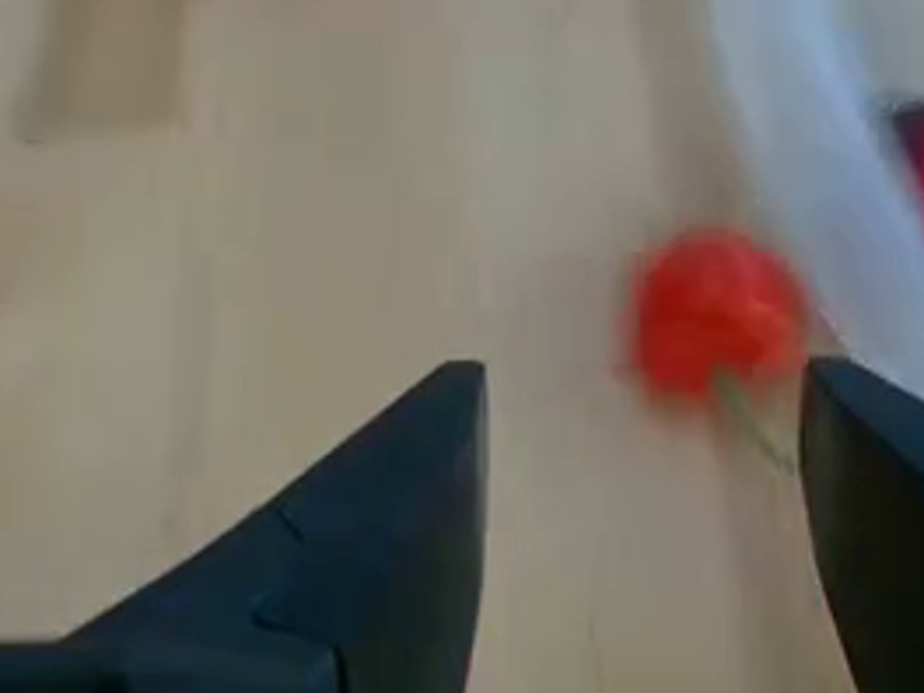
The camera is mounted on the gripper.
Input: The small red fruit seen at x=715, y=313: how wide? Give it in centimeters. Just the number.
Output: 2.6
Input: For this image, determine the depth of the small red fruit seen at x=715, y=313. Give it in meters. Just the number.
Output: 0.161
